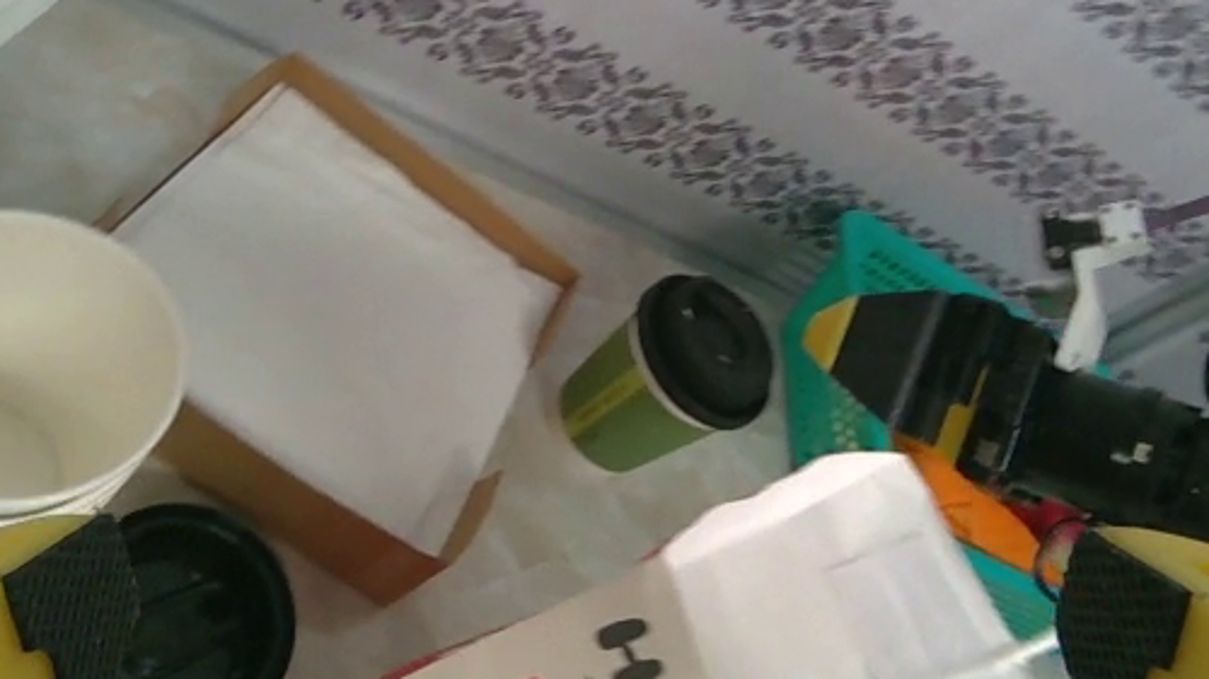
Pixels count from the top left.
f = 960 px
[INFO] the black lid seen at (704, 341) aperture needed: 0.085 metres
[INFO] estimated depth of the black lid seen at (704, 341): 0.491 metres
